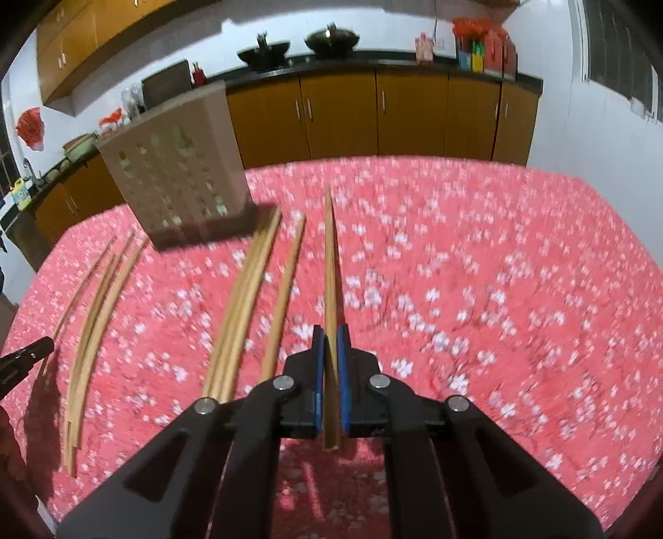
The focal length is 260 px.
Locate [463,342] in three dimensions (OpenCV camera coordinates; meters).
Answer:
(0.085, 0.046, 0.141)

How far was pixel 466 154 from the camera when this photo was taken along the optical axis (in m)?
1.301

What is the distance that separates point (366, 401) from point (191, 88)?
1999mm

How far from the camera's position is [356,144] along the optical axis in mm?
1253

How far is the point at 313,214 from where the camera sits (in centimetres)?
25.0

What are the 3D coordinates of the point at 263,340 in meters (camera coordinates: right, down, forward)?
(-0.043, 0.045, 0.158)

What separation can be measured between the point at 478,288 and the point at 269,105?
127.4 cm

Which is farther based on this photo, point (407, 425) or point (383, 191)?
point (383, 191)

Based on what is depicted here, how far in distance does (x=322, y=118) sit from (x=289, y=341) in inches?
49.99

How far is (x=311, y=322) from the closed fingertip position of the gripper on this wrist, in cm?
3.8

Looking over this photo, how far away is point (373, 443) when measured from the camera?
0.108 m

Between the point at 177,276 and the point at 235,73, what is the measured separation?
1759mm

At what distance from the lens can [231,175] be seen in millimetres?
200

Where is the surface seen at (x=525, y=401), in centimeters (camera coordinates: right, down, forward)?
(11.9, 8.0, 10.5)

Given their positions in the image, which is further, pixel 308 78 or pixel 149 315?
pixel 308 78

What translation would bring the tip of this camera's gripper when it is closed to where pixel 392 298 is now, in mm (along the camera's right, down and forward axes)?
(42, -17, 43)

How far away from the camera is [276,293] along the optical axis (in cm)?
18.4

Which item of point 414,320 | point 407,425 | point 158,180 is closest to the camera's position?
point 407,425

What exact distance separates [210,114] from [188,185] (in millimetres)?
70

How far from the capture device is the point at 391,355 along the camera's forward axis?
14.3 cm

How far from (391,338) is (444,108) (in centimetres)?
145.3

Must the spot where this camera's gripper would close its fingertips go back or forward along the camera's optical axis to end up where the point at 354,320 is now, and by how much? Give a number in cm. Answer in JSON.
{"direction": "forward", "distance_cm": 3.3}

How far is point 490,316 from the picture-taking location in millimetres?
151

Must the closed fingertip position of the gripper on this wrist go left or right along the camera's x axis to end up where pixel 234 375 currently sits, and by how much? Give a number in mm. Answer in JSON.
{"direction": "left", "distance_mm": 60}

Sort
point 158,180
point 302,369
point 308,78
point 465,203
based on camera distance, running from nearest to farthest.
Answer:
1. point 302,369
2. point 158,180
3. point 465,203
4. point 308,78

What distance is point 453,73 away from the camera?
0.935 m

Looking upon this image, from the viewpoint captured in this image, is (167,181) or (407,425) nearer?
(407,425)
